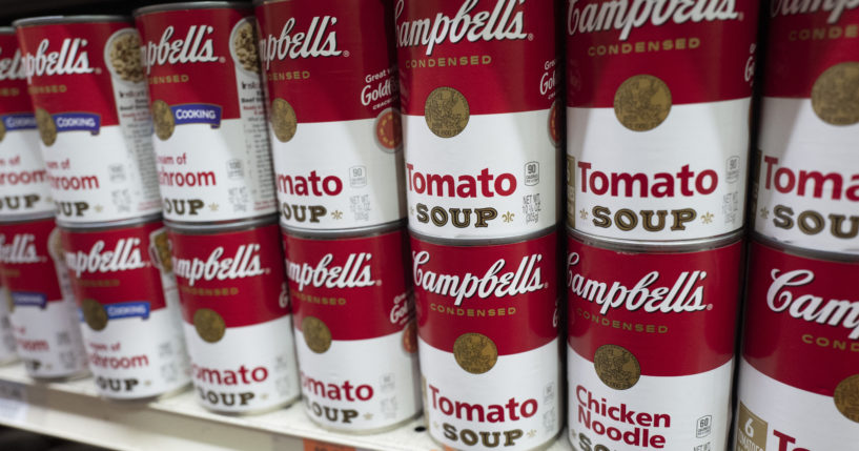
camera proximity the campbell's soup can at [90, 115] vs the point at [330, 35]: point at [330, 35]
more distant: the point at [49, 326] or the point at [314, 334]: point at [49, 326]
viewer distance to the point at [376, 341] (millimeters): 322
